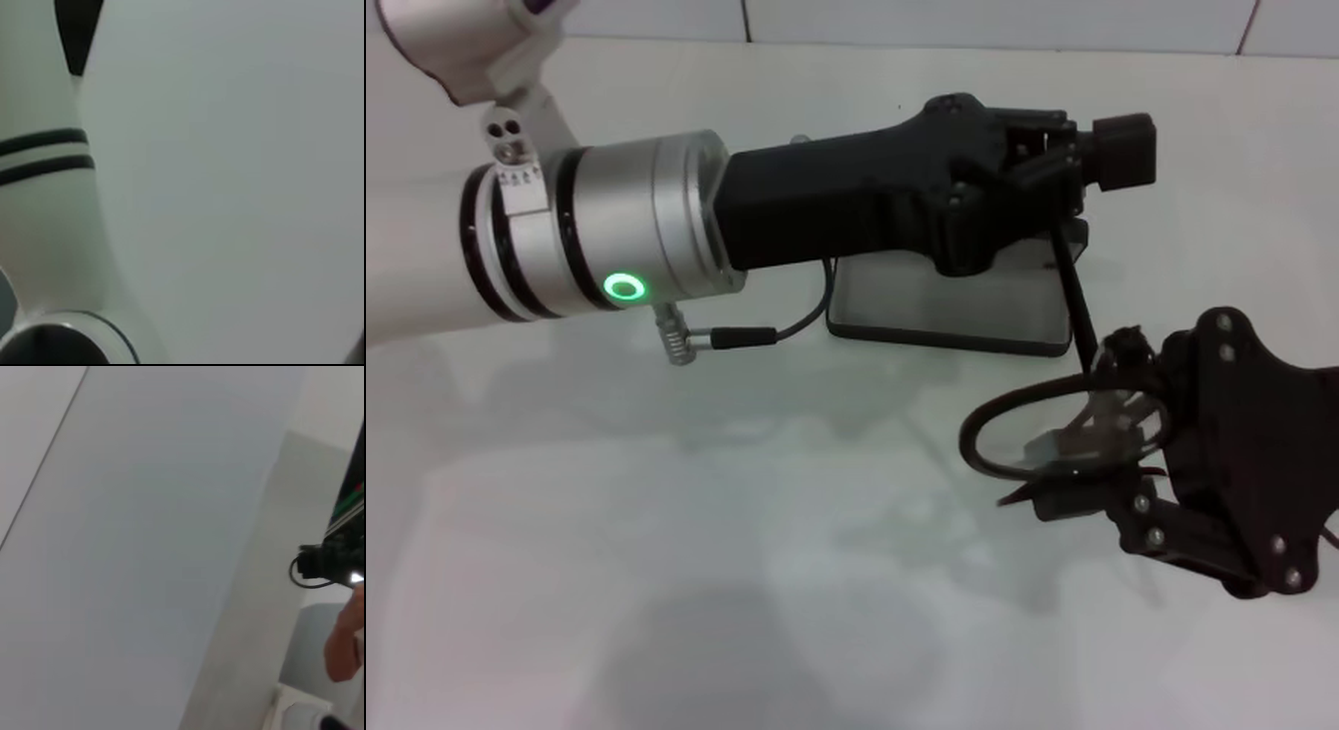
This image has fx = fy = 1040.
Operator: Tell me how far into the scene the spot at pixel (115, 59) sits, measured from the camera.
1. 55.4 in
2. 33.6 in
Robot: 2
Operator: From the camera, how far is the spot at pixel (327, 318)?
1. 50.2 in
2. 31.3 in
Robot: 2
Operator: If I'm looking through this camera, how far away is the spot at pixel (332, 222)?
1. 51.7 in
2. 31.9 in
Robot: 2
